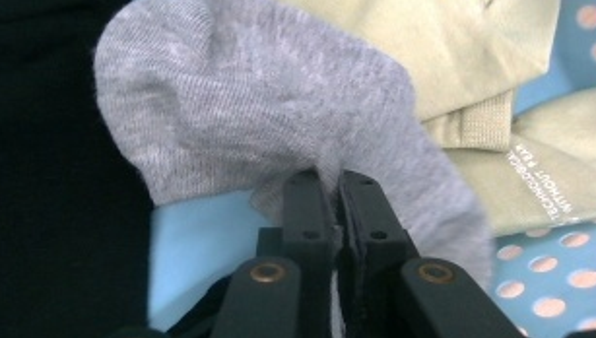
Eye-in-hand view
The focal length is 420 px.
Farther one, pixel <538, 41> or pixel <175, 12>?
[A] pixel <175, 12>
[B] pixel <538, 41>
B

Tell me the distance between the camera and pixel <181, 253>.
[A] 14.8 cm
[B] 26.3 cm
[C] 46.9 cm
A

Find the distance between pixel <369, 90> and the camera.
[A] 5.6 cm
[B] 25.7 cm
[C] 11.9 cm
[D] 2.6 cm
C

How much farther from the viewer is pixel <387, 22> than pixel <41, 208>?
[A] 1.3 cm
[B] 2.7 cm
[C] 5.5 cm
B

Depth reading at pixel <187, 39>?
[A] 3.1 cm
[B] 10.1 cm
[C] 5.6 cm
B

